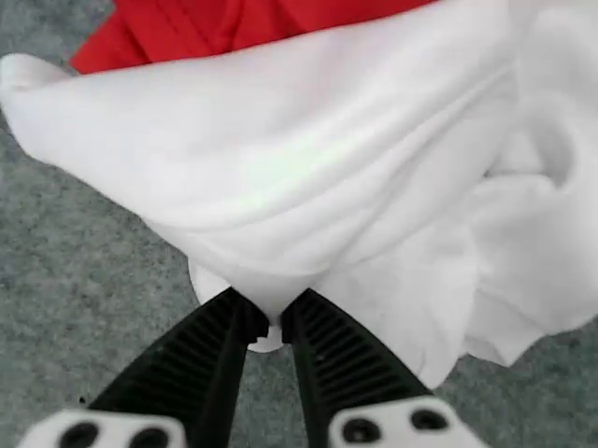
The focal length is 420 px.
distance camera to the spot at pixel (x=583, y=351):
7 inches
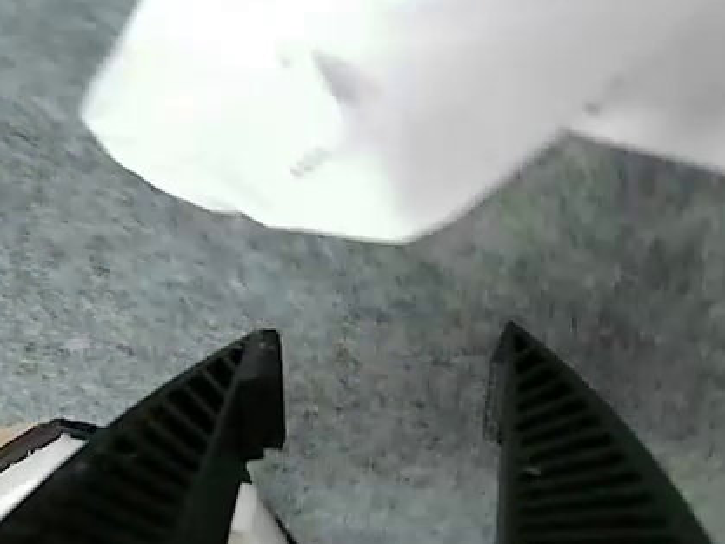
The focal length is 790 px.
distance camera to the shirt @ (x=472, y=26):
5 inches
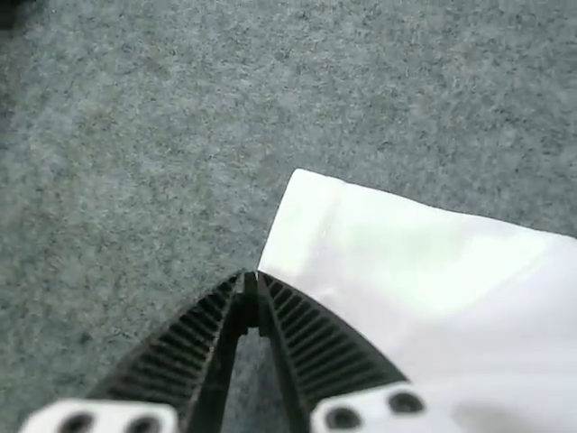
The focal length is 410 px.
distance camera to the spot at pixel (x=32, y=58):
8 inches
